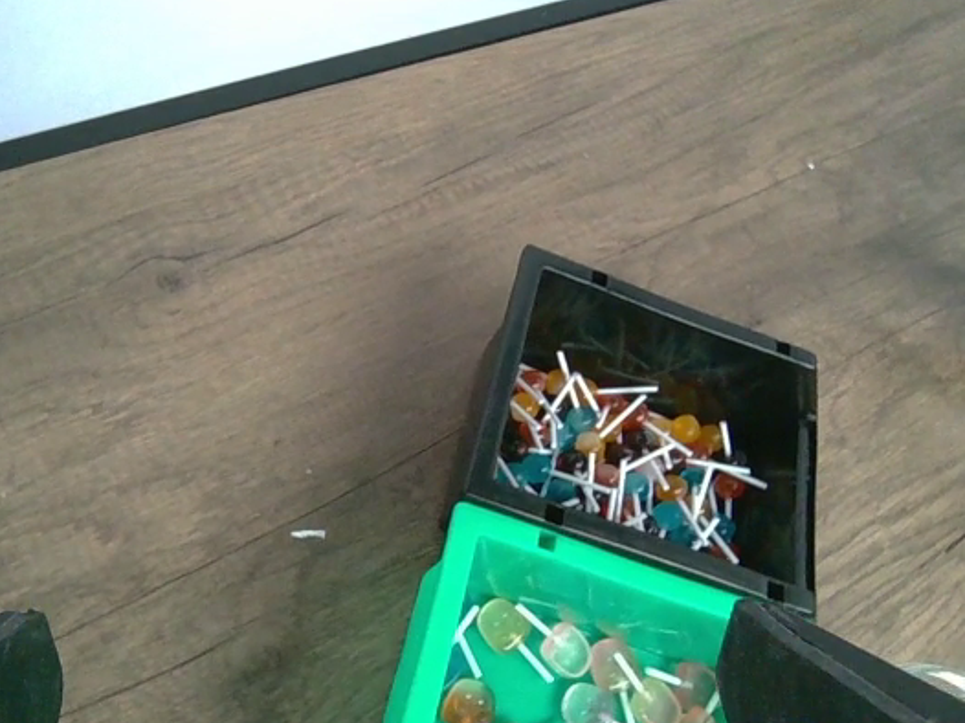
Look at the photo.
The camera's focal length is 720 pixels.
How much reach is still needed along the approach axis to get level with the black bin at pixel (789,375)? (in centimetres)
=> About 22.5 centimetres.
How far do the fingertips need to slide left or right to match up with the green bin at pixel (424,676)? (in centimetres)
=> 1.2 centimetres right.
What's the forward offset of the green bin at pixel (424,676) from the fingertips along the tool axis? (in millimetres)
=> About 99 millimetres.
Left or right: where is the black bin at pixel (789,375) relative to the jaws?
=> Right.
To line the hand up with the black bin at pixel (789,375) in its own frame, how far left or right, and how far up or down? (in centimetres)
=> 18.3 centimetres right, 5.9 centimetres down.
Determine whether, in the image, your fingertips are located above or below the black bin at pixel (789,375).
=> Below.
